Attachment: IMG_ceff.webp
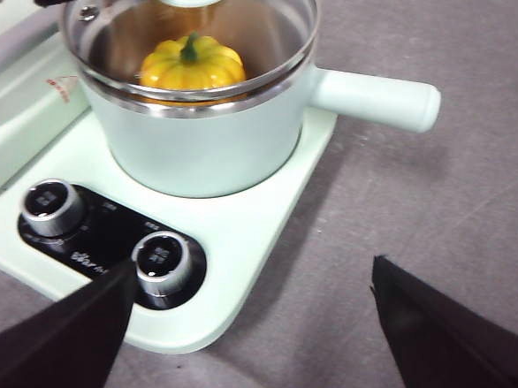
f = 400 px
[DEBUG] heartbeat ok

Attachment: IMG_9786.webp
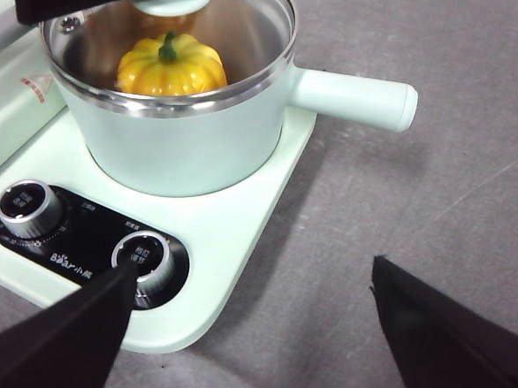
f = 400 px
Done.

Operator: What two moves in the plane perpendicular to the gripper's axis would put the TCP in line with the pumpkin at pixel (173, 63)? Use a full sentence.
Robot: To line the gripper up with the pumpkin at pixel (173, 63), it should move 2.3 inches left and 1.7 inches up.
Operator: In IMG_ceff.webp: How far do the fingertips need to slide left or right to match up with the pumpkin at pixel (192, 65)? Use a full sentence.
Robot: The lateral move that lines the hand up with the pumpkin at pixel (192, 65) is 1.8 inches left.
